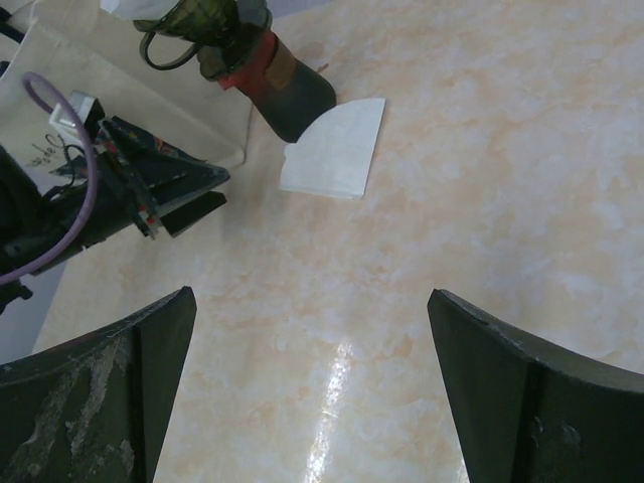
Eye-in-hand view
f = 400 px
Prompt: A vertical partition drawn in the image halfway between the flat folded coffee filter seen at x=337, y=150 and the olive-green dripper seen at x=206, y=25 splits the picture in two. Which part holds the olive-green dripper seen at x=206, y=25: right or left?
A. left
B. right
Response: A

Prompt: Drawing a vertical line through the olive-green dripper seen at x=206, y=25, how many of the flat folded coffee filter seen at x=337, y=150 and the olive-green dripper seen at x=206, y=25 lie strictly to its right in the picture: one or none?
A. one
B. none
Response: A

